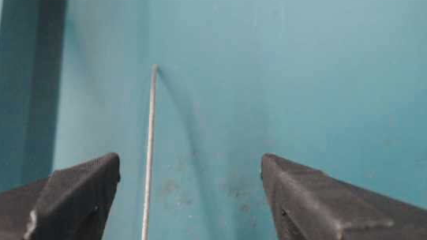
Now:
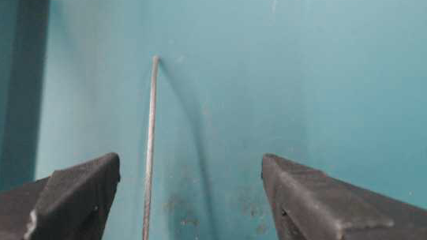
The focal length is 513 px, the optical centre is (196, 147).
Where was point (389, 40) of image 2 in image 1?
[353, 51]
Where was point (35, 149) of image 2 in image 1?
[53, 144]
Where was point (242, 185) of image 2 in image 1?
[229, 173]
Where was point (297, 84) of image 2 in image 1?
[275, 88]
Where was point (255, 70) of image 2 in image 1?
[239, 77]
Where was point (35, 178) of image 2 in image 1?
[53, 167]
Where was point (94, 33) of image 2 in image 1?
[102, 47]
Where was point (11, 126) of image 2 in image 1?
[32, 125]
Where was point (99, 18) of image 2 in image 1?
[107, 34]
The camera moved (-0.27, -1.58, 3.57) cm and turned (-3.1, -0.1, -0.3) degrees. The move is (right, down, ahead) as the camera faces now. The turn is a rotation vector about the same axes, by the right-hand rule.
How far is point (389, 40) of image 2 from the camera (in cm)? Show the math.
Same point in image 1: (353, 51)
Lens distortion: small
With the camera's turn undone = (353, 51) rotated by (3.1, 0.1, 0.3) degrees = (356, 23)
Shift in x = 356 - 389 = -33 px
Pixels from centre = 356 - 196 = 160 px
Depth = (focal length * move right - pixels from centre * move ahead) / shift = (513 * (-0.27) - 160 * 3.57) / (-33) = (-138.51 - 571.2) / (-33) = -709.71 / (-33) = 21.5 cm
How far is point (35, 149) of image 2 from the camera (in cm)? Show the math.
Same point in image 1: (53, 144)
Lens distortion: small
With the camera's turn undone = (53, 144) rotated by (3.1, 0.1, 0.3) degrees = (54, 115)
Shift in y = 115 - 149 = -34 px
Pixels from centre = 115 - 147 = -32 px
Depth = (focal length * move down - pixels from centre * move ahead) / shift = (513 * (-1.58) - (-32) * 3.57) / (-34) = (-810.54 - (-114.24)) / (-34) = -696.3 / (-34) = 20.5 cm
